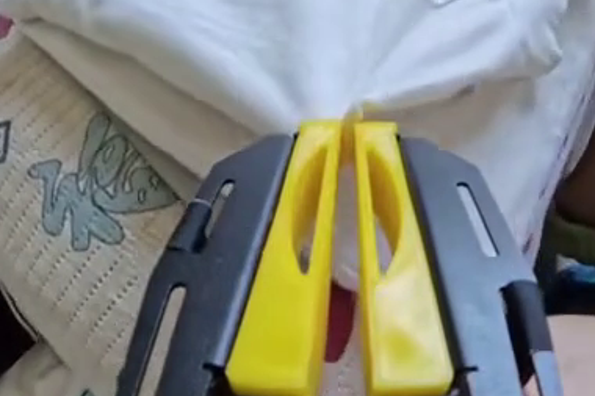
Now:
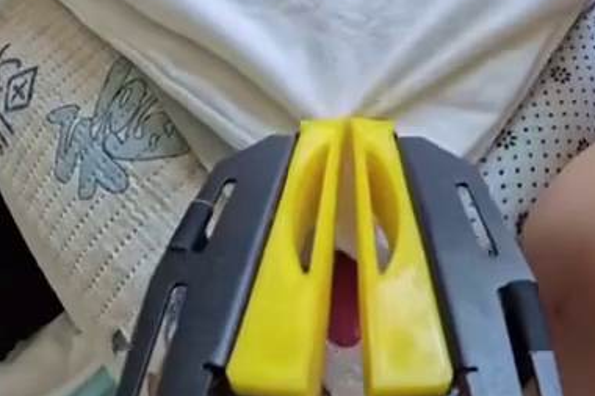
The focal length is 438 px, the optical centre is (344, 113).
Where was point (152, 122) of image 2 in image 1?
[138, 177]
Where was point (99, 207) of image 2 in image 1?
[96, 258]
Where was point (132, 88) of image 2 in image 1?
[114, 143]
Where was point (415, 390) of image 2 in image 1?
on the gripper
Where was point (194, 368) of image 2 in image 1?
on the gripper
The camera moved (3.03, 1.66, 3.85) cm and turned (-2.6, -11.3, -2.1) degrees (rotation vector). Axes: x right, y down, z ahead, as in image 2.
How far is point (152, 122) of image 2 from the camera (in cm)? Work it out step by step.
Same point in image 1: (138, 177)
Lens distortion: too large to triangulate
Depth ≈ 22.2 cm
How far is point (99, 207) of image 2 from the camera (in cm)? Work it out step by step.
Same point in image 1: (96, 258)
Lens distortion: too large to triangulate
Depth ≈ 20.8 cm
